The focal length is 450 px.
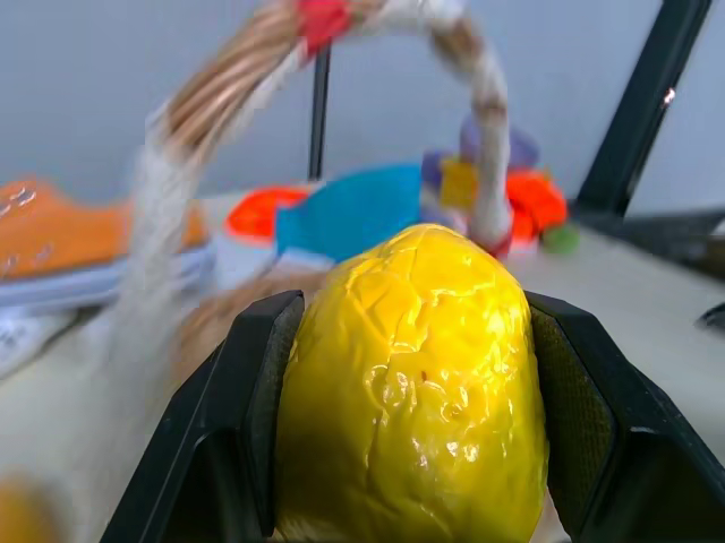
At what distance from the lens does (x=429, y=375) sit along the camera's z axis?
0.068 metres

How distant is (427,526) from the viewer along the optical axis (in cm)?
6.1

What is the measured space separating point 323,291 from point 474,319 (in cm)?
2.8

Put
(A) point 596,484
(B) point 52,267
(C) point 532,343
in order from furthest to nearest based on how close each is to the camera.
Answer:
1. (B) point 52,267
2. (C) point 532,343
3. (A) point 596,484

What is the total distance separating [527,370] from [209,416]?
53 millimetres

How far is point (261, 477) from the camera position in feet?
0.213

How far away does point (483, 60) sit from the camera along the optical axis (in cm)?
16.4

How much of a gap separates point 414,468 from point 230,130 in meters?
0.087

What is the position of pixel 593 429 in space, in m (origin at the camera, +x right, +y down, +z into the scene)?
(0.033, 0.022, 0.063)

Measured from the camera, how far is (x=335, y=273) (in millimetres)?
87

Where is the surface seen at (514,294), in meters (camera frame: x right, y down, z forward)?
(0.030, 0.004, 0.086)

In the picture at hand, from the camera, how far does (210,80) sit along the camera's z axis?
0.330 ft

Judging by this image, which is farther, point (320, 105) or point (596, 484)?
point (320, 105)

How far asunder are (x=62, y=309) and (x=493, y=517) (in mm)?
346

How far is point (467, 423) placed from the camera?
6.6cm

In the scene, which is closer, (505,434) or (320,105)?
(505,434)

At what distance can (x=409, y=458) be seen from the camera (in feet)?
0.206

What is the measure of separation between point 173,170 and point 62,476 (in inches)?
9.28

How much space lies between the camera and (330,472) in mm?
67

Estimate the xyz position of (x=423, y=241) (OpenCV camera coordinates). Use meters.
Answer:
(0.012, -0.006, 0.087)

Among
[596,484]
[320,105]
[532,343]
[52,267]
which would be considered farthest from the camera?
[320,105]

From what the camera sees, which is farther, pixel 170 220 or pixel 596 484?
pixel 170 220

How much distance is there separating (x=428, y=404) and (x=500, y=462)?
0.048ft
